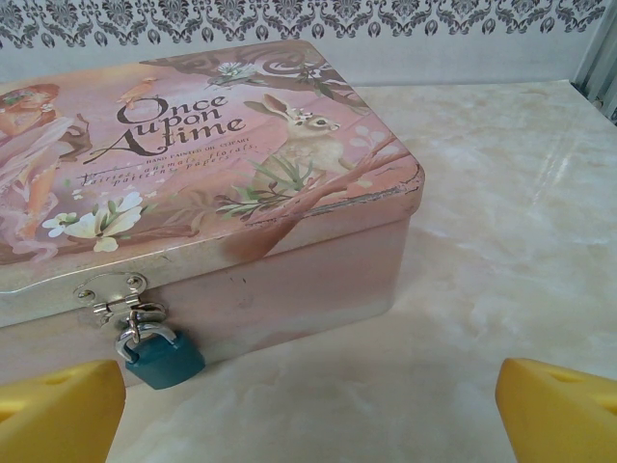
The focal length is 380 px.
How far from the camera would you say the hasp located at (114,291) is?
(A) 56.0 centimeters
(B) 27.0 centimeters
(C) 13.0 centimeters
C
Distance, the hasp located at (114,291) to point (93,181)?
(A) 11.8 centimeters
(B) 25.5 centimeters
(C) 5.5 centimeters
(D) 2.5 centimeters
C
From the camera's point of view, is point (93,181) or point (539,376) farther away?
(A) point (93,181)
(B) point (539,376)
A
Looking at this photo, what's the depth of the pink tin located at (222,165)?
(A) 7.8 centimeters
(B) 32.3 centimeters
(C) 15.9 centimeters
C
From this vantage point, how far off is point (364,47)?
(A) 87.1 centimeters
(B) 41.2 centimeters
B
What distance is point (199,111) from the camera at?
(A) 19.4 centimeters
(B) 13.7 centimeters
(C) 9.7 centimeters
A
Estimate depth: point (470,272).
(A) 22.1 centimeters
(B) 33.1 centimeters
A
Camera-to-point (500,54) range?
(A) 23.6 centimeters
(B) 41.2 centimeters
B
